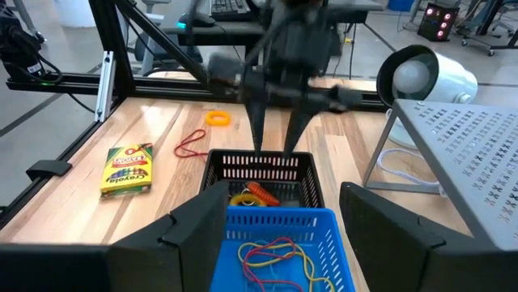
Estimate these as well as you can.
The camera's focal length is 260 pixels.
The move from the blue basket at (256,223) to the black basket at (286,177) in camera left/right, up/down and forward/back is 5 centimetres right, 5 centimetres up and 10 centimetres forward.
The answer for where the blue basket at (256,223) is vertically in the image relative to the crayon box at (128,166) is down.
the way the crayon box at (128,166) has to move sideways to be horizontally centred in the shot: right.
